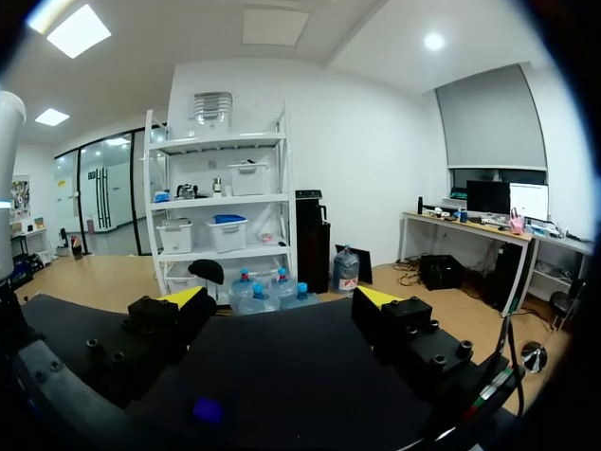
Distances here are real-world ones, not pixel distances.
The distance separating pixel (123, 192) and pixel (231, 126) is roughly 258.9 centimetres.
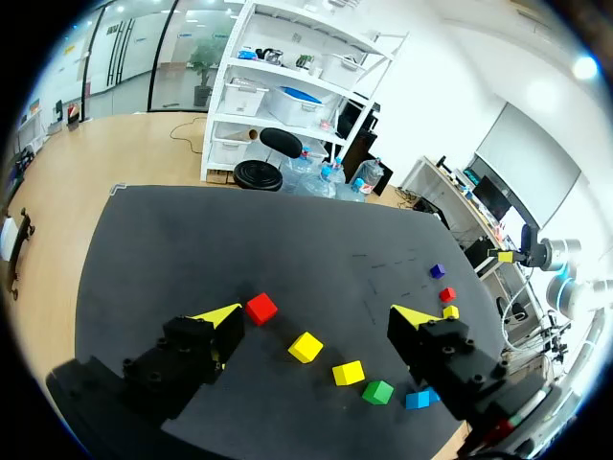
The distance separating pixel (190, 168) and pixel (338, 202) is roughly 160.1 centimetres.
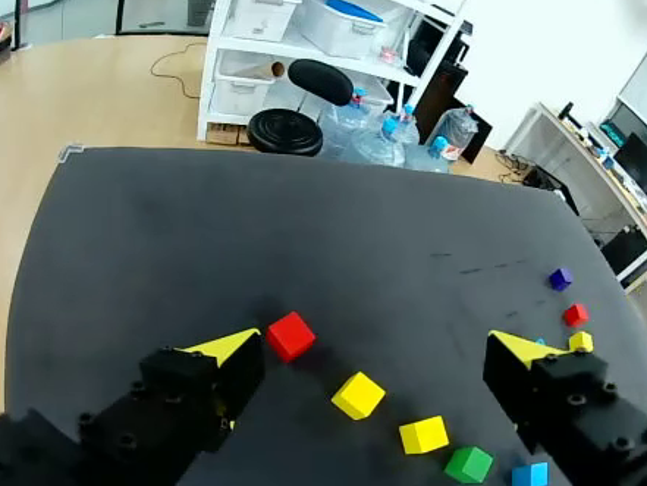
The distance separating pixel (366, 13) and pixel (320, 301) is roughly 150.9 centimetres.
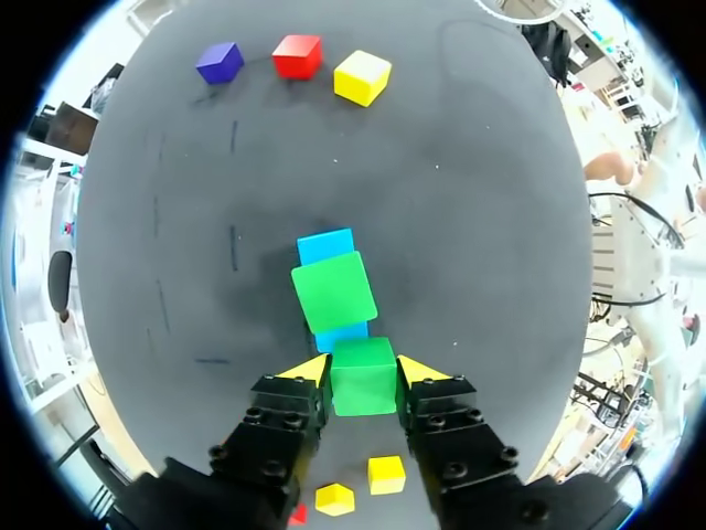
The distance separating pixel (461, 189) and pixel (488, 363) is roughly 15.0 centimetres.
